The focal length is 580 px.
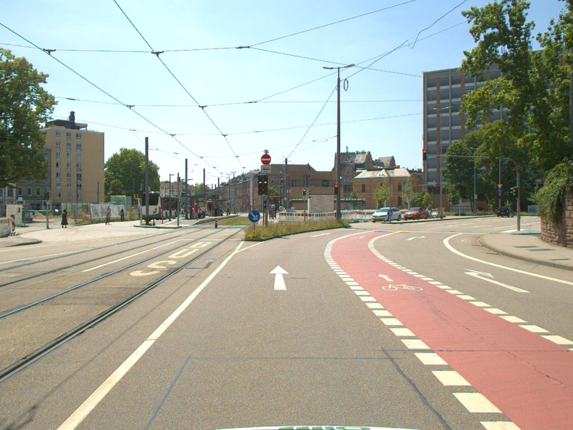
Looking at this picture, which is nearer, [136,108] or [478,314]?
[478,314]

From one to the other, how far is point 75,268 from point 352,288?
8108mm

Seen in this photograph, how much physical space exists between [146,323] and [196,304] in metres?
1.65

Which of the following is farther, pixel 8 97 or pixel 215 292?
pixel 8 97

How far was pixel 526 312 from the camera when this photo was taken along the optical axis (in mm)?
9197

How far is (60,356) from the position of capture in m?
6.32

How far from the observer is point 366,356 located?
6227mm

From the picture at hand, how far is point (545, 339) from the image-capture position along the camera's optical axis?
7283 mm

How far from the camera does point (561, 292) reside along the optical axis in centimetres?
1165

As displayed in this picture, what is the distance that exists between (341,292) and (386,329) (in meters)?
3.32

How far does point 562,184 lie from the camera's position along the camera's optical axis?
23.7 meters

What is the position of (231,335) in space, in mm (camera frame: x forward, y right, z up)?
(7382, -694, -1463)

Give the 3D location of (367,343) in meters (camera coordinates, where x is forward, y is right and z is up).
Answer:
(7.00, 0.98, -1.49)

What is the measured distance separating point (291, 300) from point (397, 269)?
6.37m

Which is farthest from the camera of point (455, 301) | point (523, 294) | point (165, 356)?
point (523, 294)

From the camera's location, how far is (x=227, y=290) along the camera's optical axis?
454 inches

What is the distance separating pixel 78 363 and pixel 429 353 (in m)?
3.76

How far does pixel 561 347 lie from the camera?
6.77 meters

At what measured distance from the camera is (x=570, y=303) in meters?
10.2

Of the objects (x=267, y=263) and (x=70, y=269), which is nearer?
(x=70, y=269)

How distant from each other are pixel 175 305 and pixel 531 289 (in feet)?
25.2

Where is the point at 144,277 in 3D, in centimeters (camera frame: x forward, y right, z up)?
(1355, -331, -140)

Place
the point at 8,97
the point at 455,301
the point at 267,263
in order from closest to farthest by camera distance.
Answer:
the point at 455,301 → the point at 267,263 → the point at 8,97
